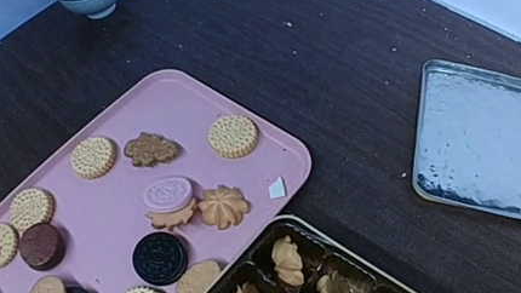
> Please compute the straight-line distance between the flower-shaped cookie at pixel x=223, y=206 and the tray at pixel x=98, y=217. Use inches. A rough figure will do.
5 inches.
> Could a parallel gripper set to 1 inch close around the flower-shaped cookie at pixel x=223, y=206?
No.
